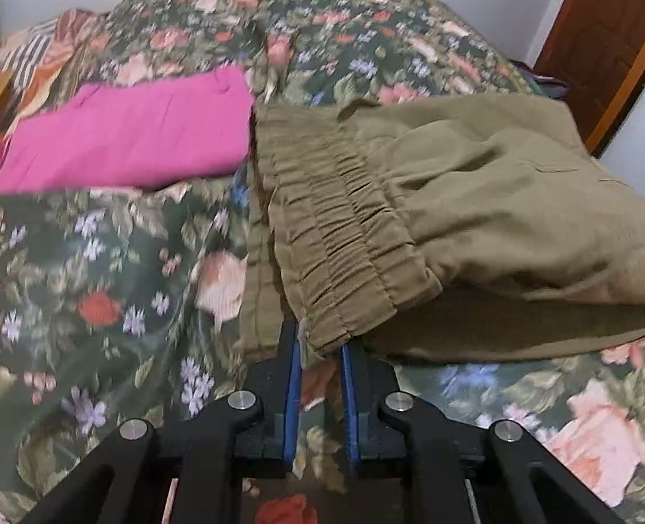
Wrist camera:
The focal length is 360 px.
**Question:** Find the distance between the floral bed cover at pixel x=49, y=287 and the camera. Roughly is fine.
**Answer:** That's 0.15 metres.

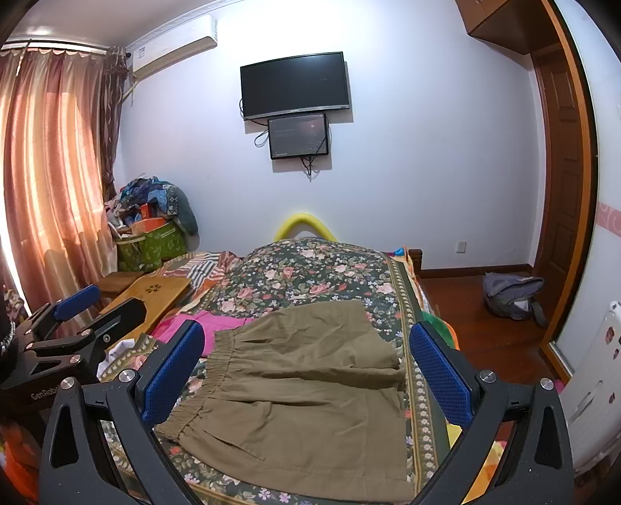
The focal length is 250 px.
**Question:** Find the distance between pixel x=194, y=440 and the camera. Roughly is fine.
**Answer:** That's 0.24 metres.

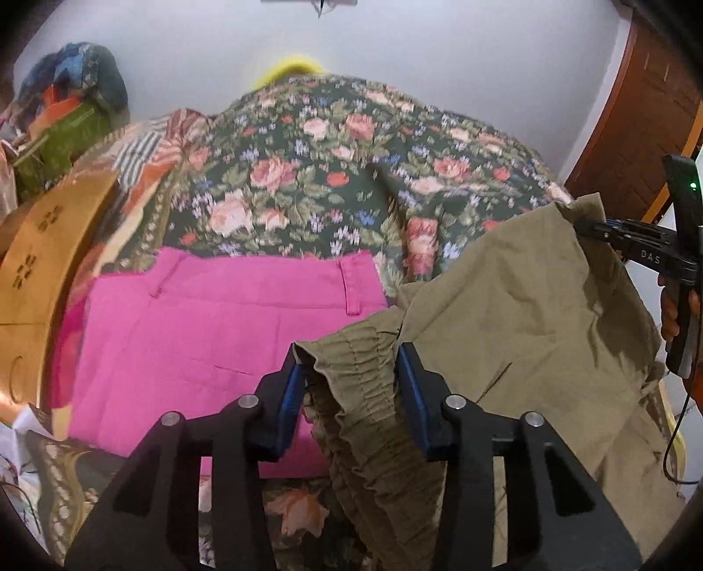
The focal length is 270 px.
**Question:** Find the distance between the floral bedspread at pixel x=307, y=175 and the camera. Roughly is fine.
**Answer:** That's 0.30 metres.

